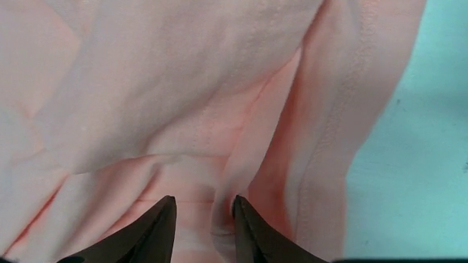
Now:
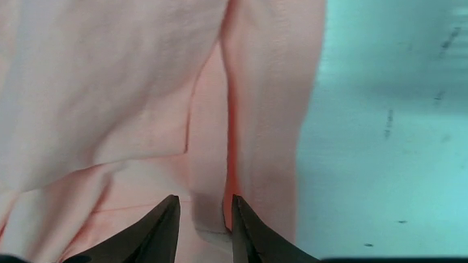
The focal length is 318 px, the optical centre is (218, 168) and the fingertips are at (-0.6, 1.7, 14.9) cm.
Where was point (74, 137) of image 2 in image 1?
[135, 126]
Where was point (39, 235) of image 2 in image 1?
[82, 216]
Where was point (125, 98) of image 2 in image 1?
[192, 91]
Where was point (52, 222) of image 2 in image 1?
[96, 206]
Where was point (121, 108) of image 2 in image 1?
[187, 102]
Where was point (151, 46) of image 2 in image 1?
[231, 43]
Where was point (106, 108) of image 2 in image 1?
[173, 100]
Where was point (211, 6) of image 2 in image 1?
[303, 8]
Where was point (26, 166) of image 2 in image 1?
[84, 149]
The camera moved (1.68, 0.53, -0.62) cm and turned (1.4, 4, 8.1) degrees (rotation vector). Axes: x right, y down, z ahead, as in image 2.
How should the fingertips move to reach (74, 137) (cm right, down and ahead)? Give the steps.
In image 1: (135, 126)
Lens distortion: small
Corrected for the turn = (135, 126) rotated by (-1.4, -4, -8.1) degrees = (106, 147)
Shift in x = 106 - 74 = 32 px
Pixels from centre = 106 - 218 = -112 px
Depth = (focal length * move right - pixels from centre * move ahead) / shift = (318 * 1.68 - (-112) * (-0.62)) / 32 = (534.24 - 69.44) / 32 = 464.8 / 32 = 14.5 cm
Right of the camera = (x - centre x) * depth / focal length = (74 - 218) * 14.5 / 318 = -6.6 cm
Down from the camera = (y - centre y) * depth / focal length = (137 - 168) * 14.5 / 318 = -1.4 cm
From the fingertips = (right, down, depth) - fingertips = (-6.6, -1.4, 14.5) - (-0.6, 1.7, 14.9) = (-6.0, -3.1, -0.4) cm
Would the fingertips close on that exact spot? no
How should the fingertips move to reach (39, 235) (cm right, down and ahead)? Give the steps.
In image 1: (82, 216)
Lens distortion: small, but the shift is too small to rely on once the turn is undone
Depth by eye ≈ 17.4 cm
Right of the camera = (x - centre x) * depth / focal length = (39 - 218) * 17.4 / 318 = -9.8 cm
Down from the camera = (y - centre y) * depth / focal length = (235 - 168) * 17.4 / 318 = 3.7 cm
From the fingertips = (right, down, depth) - fingertips = (-9.8, 3.7, 17.4) - (-0.6, 1.7, 14.9) = (-9.2, 2.0, 2.5) cm
Would the fingertips close on that exact spot? no
